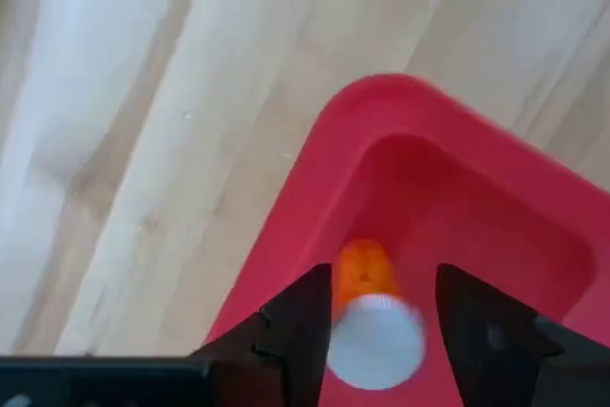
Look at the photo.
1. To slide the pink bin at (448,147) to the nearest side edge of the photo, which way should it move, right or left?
right
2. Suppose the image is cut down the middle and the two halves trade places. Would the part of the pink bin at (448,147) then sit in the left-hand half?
yes
